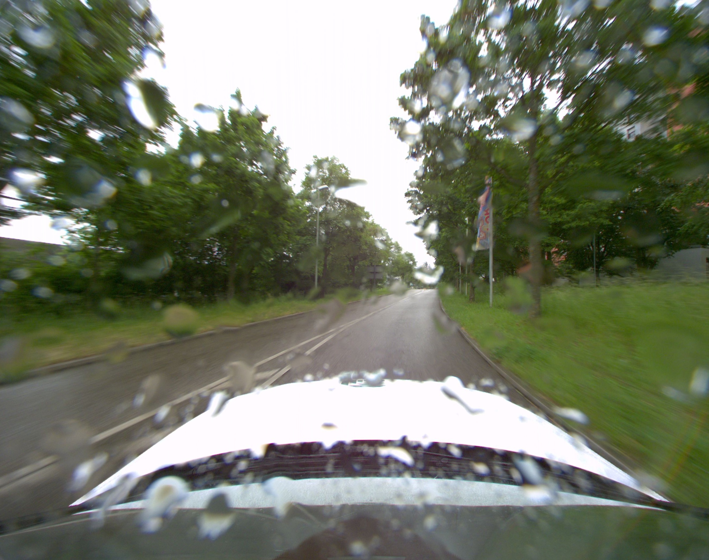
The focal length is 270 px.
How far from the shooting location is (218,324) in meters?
8.87

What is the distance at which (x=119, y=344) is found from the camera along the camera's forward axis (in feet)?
19.9

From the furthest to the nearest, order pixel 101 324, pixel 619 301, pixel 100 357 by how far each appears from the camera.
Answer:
pixel 101 324 → pixel 619 301 → pixel 100 357

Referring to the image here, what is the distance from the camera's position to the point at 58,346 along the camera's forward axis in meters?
5.56

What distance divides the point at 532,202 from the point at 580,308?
2.98m

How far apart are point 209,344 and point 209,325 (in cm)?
229

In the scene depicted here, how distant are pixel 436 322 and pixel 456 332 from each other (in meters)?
1.83

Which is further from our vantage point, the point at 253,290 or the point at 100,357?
the point at 253,290

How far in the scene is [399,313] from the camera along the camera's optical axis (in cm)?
1326

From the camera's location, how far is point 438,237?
2547cm

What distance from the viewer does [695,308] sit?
4843mm

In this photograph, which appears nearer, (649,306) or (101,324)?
(649,306)

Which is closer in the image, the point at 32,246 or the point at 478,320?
the point at 478,320

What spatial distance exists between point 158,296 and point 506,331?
65.6ft

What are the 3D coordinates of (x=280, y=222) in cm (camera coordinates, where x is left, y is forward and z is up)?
(397, 1340, 278)

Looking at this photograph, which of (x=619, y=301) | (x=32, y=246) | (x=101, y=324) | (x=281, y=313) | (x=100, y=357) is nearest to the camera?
(x=100, y=357)

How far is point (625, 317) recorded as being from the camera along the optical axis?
5.61 meters

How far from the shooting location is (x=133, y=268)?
16940mm

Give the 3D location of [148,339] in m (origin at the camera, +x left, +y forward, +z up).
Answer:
(5.26, 6.61, -1.49)

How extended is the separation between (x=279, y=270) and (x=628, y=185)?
27.4 m

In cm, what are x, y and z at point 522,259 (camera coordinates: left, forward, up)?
(-1328, 2159, 157)

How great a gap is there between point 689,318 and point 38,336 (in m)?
13.5

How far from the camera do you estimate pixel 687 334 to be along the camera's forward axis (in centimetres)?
450
